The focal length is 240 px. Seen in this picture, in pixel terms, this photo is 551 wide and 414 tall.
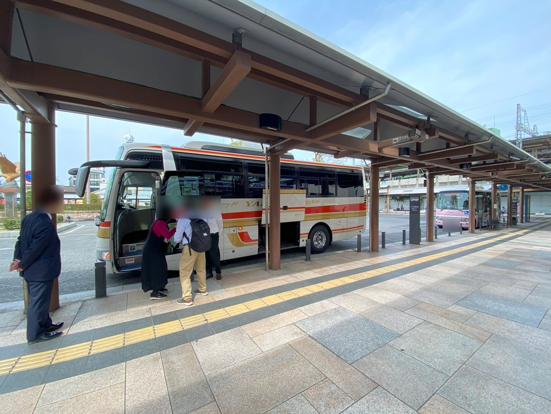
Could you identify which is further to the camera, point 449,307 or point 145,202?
point 145,202

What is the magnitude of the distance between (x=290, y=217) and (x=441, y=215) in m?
13.4

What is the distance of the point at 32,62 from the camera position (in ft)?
7.83

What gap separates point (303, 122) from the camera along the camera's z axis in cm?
532

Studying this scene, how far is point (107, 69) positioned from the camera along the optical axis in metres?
3.28

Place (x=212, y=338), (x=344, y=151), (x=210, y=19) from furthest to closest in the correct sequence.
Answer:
1. (x=344, y=151)
2. (x=212, y=338)
3. (x=210, y=19)

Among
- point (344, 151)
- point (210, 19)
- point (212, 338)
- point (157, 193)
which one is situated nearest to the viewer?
point (210, 19)

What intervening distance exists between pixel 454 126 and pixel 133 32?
6.07m

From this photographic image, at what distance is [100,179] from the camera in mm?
50438

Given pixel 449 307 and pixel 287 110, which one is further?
pixel 287 110

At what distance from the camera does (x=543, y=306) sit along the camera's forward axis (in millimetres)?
3730

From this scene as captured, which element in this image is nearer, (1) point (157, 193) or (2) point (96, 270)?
(2) point (96, 270)

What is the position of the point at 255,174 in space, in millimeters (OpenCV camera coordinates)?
(-526, -882, 6379)

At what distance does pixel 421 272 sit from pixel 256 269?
152 inches

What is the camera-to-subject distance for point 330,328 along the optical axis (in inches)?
120

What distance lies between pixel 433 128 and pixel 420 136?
57cm

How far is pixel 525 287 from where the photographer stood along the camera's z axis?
4.56 metres

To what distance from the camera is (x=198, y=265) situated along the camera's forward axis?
4.03 meters

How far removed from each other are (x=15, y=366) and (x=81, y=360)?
23.4 inches

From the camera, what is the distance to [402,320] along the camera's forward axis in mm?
3262

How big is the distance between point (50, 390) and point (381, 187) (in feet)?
140

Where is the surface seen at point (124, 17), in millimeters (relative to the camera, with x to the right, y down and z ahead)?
(-1284, -1608, 2020)

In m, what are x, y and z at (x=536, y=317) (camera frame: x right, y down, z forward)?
(3.71, 1.57, 3.38)
